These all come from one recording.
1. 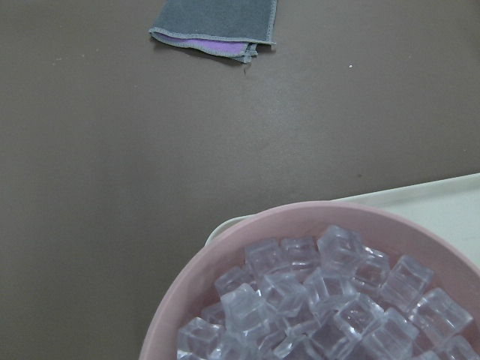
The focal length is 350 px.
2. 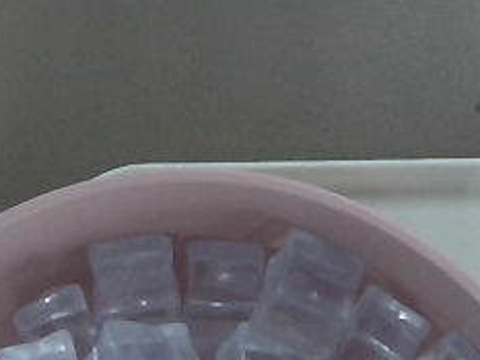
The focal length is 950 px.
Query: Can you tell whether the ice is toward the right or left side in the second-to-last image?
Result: Right
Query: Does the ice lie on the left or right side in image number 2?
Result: Left
